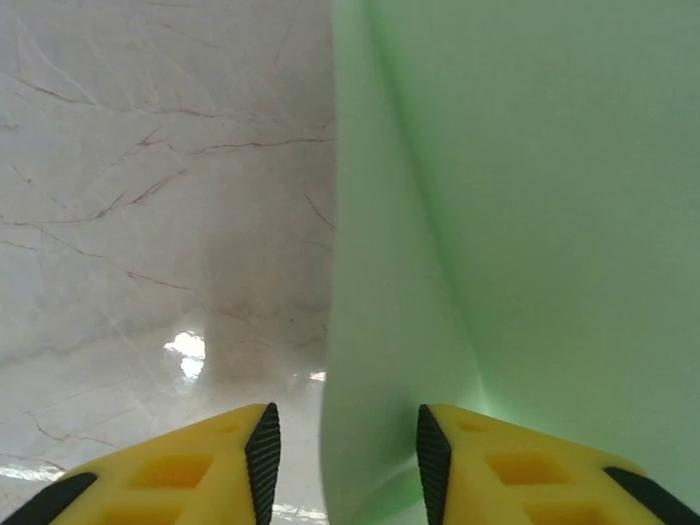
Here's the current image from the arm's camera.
Under 12cm from the camera, the plane at x=526, y=219? Return a boolean.
True

Range to the spot at x=416, y=191, in centimetres? Number only.
9.5

Given the spot at x=136, y=127 and the spot at x=70, y=476, return the one closer to the camera.
spot at x=70, y=476

